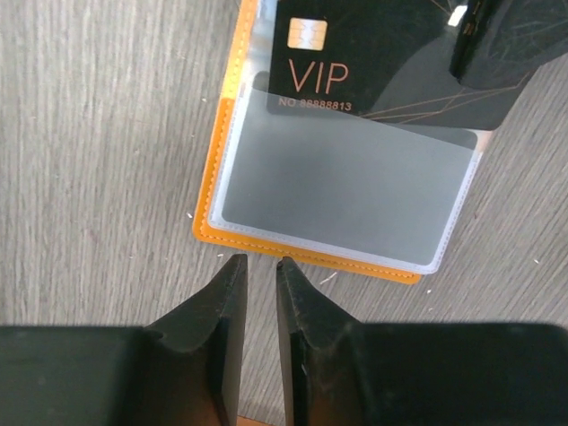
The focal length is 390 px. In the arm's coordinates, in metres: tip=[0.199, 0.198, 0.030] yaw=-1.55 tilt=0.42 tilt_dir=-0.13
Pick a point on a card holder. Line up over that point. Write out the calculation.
Card holder: pixel (334, 188)
Where the gripper would land: (257, 245)
Error right in the image: about 0.029 m
Error up in the image: about 0.026 m
Image right, in the arm's axes = (cos(yaw), sin(yaw)) = (cos(-1.55), sin(-1.55)) = (0.021, -1.000)
Image up, in the arm's axes = (-sin(yaw), cos(yaw)) = (1.000, 0.021)
Move = error right * image right + error up * image up = 0.029 * (0.021, -1.000) + 0.026 * (1.000, 0.021) = (0.027, -0.028) m
Goal = tip + move = (0.199, 0.198) + (0.027, -0.028) = (0.226, 0.170) m
Distance to move = sqrt(0.027^2 + (-0.028)^2) = 0.039 m
Lined up before moving (within 0.02 m)? 0.039 >= 0.02, so no
